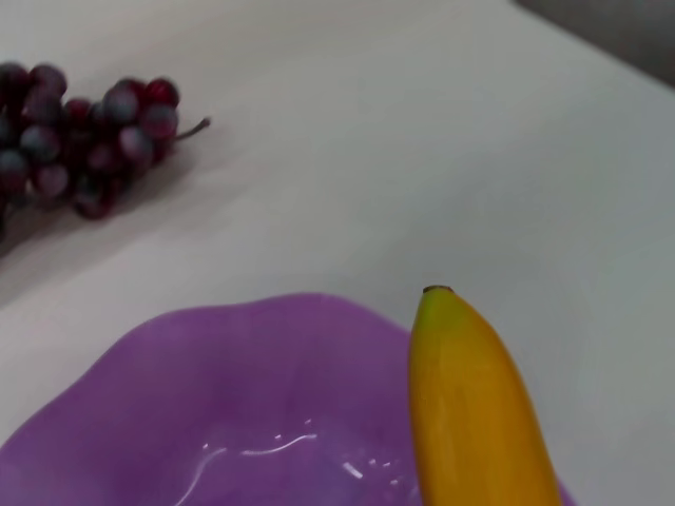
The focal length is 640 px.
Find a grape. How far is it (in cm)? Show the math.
Location: (40, 142)
Edge pixels: (29, 155), (53, 131)
Span in pixels = √((53 - 29)² + (155 - 131)²) = 34 px
Real span ≈ 1.9 cm
Distance = focal length × real span / span in pixels = 640 × 1.9 / 34 = 35.8 cm
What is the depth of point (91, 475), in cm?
29.9
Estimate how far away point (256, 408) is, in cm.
33.2
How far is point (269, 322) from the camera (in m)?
0.35
